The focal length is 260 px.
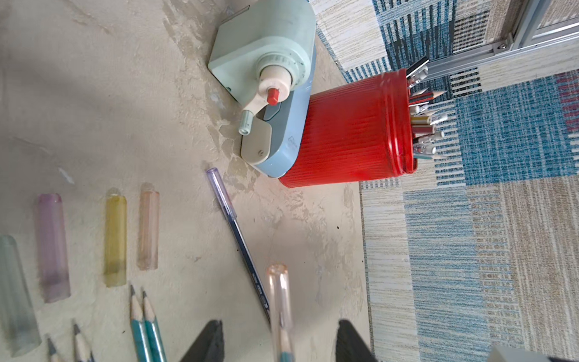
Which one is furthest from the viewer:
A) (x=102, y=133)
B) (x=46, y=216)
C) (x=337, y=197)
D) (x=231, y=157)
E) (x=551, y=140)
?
(x=551, y=140)

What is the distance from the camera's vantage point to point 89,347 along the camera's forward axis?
5.10 inches

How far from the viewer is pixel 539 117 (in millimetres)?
604

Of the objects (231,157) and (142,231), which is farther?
(231,157)

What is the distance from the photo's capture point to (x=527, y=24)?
54.9 centimetres

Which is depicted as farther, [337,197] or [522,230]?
[522,230]

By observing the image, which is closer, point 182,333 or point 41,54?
point 41,54

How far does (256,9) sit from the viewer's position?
223mm

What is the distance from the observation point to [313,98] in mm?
300

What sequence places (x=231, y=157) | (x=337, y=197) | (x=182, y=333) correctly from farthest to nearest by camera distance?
(x=337, y=197) > (x=231, y=157) > (x=182, y=333)

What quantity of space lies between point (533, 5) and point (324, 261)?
0.592 meters

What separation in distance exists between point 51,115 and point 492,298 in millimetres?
794

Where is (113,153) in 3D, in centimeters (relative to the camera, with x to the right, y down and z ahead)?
(-10.5, -1.5, 15.3)

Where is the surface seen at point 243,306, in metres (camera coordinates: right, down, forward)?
(-0.043, 0.108, 0.237)

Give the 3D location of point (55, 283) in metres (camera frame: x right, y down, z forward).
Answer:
(-0.111, 0.046, 0.120)

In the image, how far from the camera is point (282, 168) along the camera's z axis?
258mm

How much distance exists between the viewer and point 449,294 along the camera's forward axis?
2.088 feet

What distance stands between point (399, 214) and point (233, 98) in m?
0.600

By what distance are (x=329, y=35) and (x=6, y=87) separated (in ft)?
1.930

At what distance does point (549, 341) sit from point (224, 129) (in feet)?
2.472

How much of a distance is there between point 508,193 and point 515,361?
0.638m

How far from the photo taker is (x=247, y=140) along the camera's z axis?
257mm

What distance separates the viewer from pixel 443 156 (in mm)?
685
